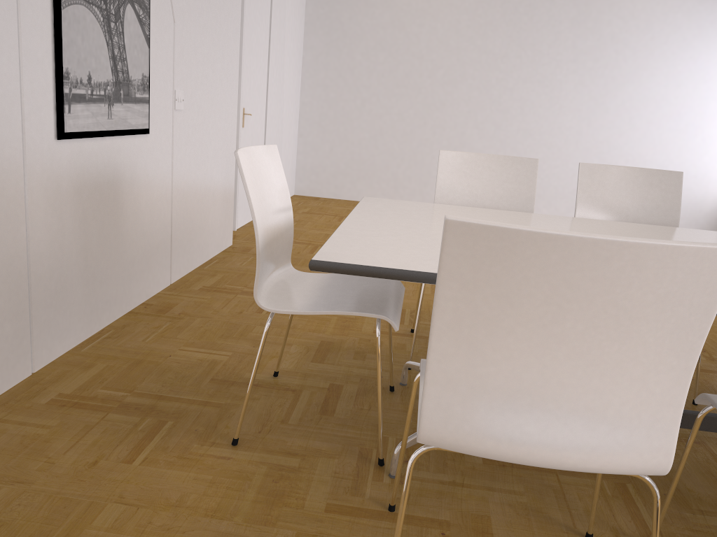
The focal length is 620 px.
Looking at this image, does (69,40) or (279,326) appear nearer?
(69,40)

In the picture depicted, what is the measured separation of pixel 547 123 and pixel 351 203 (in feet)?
7.95

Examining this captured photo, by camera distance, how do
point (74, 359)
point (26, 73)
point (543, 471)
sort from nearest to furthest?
1. point (543, 471)
2. point (26, 73)
3. point (74, 359)

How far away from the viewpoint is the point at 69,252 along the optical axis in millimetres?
2534

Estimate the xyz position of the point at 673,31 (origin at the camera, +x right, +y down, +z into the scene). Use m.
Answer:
(3.41, -2.44, 6.73)

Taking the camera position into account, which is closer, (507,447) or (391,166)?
(507,447)

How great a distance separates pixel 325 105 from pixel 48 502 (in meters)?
6.19

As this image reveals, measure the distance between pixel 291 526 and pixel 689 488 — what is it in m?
1.28

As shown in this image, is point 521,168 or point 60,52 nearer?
point 60,52

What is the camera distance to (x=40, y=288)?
2.36 meters

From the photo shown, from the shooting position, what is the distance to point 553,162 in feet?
23.5

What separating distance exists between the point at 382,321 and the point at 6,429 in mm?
1831

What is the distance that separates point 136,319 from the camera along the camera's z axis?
303 centimetres

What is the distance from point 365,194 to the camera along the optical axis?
751 cm

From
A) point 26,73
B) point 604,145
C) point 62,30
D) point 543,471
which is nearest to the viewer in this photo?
point 543,471

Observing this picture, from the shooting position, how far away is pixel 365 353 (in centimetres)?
285

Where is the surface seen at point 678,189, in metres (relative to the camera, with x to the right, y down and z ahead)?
(1.49, -0.31, 2.88)

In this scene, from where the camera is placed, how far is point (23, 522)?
1.57m

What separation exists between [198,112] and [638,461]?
3262mm

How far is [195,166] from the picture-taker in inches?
150

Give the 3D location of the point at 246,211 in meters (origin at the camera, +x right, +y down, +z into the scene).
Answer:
(-1.00, -0.39, 5.54)

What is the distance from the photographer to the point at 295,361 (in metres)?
2.70

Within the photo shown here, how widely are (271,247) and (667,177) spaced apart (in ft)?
6.37
